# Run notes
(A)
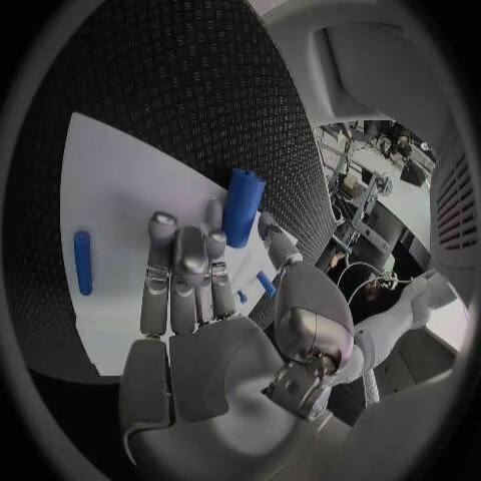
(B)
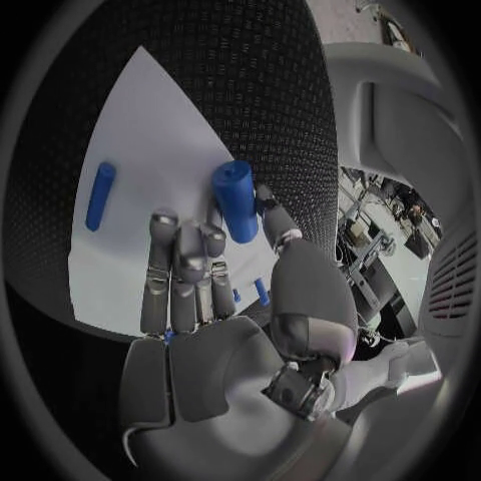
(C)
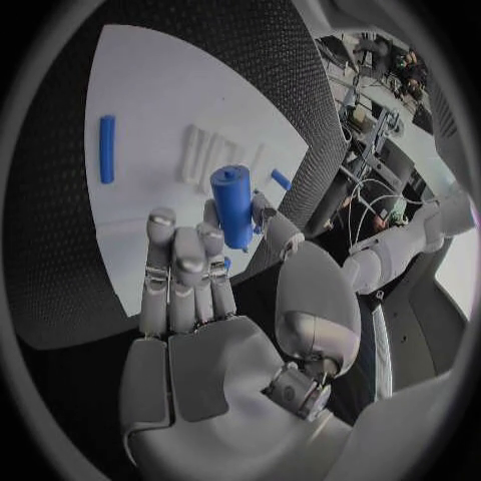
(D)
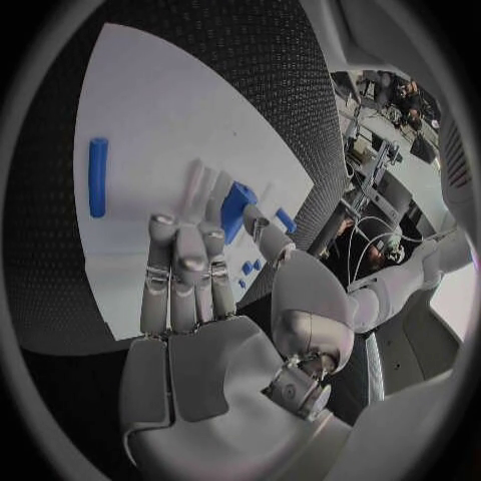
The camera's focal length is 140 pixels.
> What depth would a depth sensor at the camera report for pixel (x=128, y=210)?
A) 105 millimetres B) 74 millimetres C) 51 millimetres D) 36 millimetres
A) 105 millimetres
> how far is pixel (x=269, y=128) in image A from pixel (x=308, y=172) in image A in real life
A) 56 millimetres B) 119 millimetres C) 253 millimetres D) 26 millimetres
B) 119 millimetres
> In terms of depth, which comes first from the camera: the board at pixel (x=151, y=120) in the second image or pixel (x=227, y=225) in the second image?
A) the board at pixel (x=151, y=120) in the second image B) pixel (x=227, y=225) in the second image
A) the board at pixel (x=151, y=120) in the second image
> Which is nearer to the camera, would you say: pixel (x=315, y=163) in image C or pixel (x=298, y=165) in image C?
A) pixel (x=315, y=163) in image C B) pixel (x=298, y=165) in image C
B) pixel (x=298, y=165) in image C
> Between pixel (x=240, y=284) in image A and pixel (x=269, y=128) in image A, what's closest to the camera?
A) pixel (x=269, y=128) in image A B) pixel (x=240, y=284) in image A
A) pixel (x=269, y=128) in image A
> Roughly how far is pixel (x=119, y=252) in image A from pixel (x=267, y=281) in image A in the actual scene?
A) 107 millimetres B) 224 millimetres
B) 224 millimetres
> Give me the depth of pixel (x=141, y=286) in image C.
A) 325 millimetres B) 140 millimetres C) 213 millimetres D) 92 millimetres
C) 213 millimetres
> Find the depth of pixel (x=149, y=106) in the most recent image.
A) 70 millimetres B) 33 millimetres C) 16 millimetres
A) 70 millimetres
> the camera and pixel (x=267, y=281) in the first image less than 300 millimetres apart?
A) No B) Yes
B) Yes
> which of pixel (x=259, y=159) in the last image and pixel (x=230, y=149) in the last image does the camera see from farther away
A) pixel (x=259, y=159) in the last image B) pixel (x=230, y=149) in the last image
A) pixel (x=259, y=159) in the last image
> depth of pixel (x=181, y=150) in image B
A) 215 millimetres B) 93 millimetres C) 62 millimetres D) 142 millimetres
B) 93 millimetres
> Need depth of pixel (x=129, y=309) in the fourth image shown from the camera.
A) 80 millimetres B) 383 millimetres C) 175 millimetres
C) 175 millimetres
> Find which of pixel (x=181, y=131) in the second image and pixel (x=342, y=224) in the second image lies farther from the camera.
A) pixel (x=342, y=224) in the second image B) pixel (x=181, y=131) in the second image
A) pixel (x=342, y=224) in the second image
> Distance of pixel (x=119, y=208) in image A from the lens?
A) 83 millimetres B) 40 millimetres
A) 83 millimetres
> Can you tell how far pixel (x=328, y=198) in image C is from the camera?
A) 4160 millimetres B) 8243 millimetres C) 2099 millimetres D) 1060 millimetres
D) 1060 millimetres
